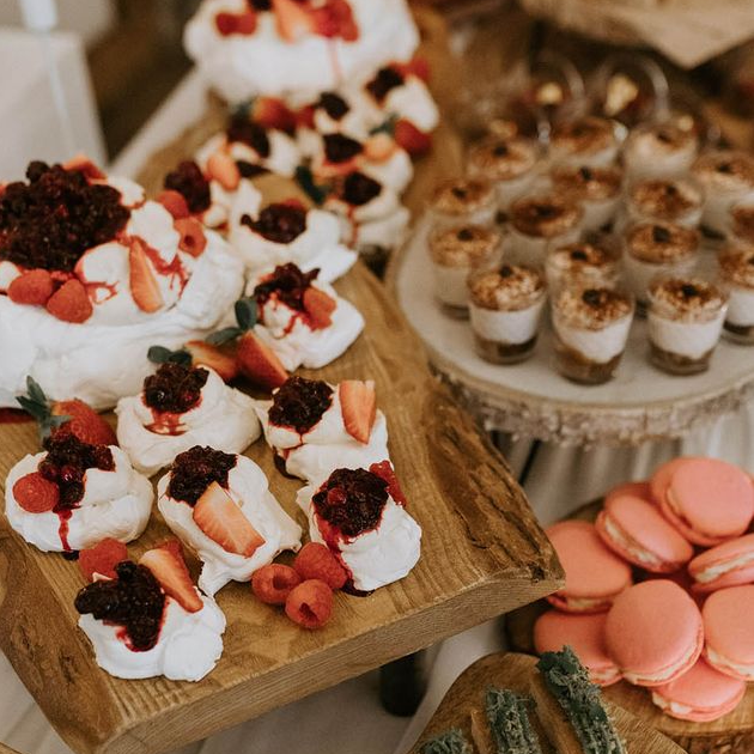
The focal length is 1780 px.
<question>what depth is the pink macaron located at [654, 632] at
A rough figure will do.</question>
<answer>0.88 metres.</answer>
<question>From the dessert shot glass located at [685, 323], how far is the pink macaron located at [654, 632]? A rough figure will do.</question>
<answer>0.17 metres.</answer>
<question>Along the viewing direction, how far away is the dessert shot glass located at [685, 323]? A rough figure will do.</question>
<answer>0.94 metres.</answer>
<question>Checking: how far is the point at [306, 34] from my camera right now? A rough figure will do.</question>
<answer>1.18 metres.</answer>
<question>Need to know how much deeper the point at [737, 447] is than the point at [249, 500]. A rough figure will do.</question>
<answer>0.22 metres.</answer>
